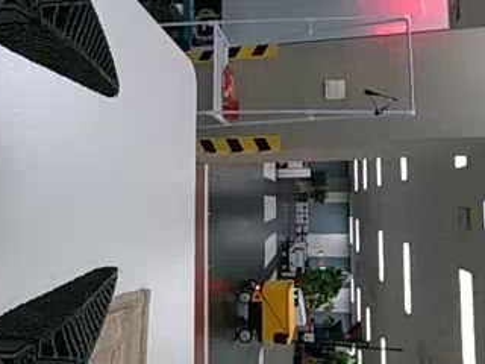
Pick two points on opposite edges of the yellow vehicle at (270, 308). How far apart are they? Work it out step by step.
Physical size ≈ 77.1 cm
Opposite edges: (270, 281), (270, 343)
Size in pixels = 343 - 281 = 62 px
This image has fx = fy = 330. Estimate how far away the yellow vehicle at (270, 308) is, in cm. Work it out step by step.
Depth = focal length · physical size / size in pixels = 330 · 77.1 / 62 = 410.4 cm
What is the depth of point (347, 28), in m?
2.10
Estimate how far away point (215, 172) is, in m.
3.64
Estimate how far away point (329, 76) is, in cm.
211.8
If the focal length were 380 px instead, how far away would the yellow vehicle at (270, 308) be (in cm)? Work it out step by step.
Depth = focal length · physical size / size in pixels = 380 · 77.1 / 62 = 472.5 cm
